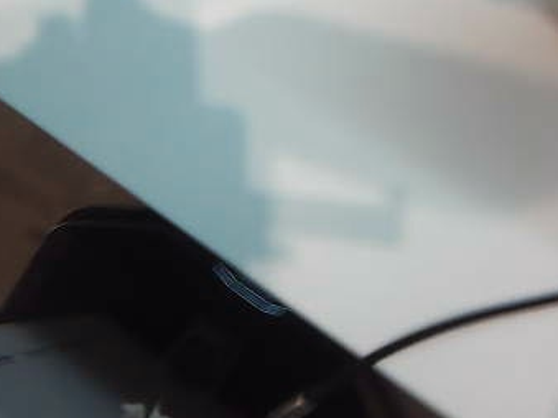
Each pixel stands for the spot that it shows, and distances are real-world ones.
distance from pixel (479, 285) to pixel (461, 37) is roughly 3.5 in
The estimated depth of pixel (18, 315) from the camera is 38.0 in.
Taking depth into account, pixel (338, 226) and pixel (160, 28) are 4.2 in apart.
